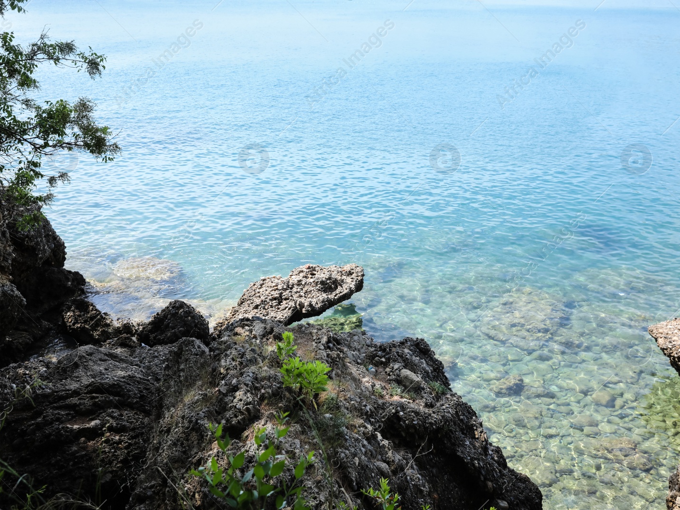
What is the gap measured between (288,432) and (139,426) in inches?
76.2

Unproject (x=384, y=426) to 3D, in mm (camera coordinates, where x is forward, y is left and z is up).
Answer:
(5793, -492, -1876)

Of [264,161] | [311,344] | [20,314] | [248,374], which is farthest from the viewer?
[264,161]

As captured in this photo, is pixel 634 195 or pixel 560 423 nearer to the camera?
pixel 560 423

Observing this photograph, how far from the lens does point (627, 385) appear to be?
11023 millimetres

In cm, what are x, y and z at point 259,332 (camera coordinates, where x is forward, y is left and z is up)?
(655, 99, -96)

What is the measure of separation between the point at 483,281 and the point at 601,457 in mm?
7081

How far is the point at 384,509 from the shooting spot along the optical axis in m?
2.29

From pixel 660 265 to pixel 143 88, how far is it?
37.9 metres

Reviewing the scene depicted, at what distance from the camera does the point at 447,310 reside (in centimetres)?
1403

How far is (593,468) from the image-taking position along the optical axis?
8914 mm

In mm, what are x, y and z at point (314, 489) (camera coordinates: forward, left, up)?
(3959, 192, -1746)

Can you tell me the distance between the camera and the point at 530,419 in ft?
33.2

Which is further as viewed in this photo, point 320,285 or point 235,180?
point 235,180

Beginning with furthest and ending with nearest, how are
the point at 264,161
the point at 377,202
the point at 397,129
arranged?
the point at 397,129 > the point at 264,161 > the point at 377,202

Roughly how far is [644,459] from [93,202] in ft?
65.7

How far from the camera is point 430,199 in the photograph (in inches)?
876

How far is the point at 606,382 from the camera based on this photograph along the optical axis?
439 inches

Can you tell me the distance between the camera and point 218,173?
2484 cm

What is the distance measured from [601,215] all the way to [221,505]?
2036cm

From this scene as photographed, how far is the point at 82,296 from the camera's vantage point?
42.6 feet

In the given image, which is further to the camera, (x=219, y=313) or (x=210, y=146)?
(x=210, y=146)

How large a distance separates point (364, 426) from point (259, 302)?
6.33m
